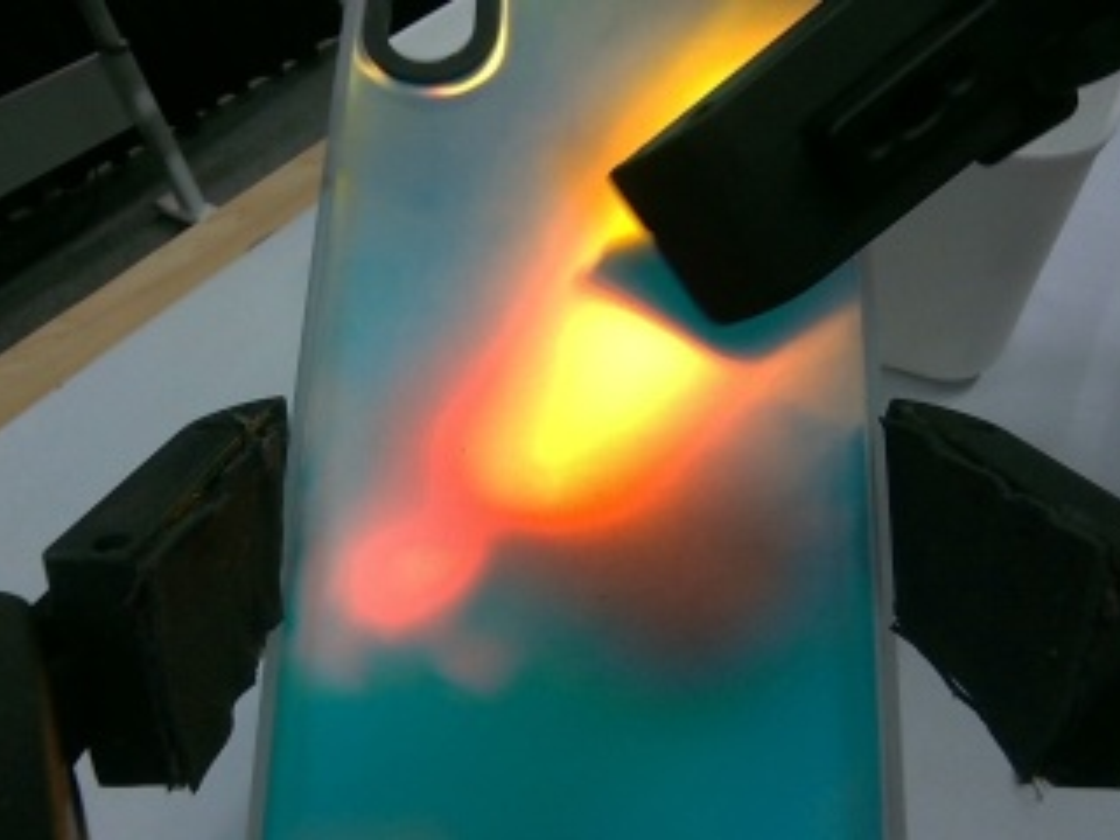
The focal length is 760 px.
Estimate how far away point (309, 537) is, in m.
0.090
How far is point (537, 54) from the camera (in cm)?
10.1
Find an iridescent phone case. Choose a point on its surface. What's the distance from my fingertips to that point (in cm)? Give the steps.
Where the fingertips would meet: at (575, 471), depth ≈ 11.4 cm
Iridescent phone case: at (575, 663), depth ≈ 8.5 cm
Forward = object depth - fingertip depth = 8.5 - 11.4 = -2.9 cm
Right of the fingertips ≈ -0.2 cm
Down from the fingertips ≈ 2.0 cm
Total distance = √(forward² + right² + down²) = √((-2.9)² + (-0.2)² + 2.0²) = 3.5 cm
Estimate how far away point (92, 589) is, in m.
0.063
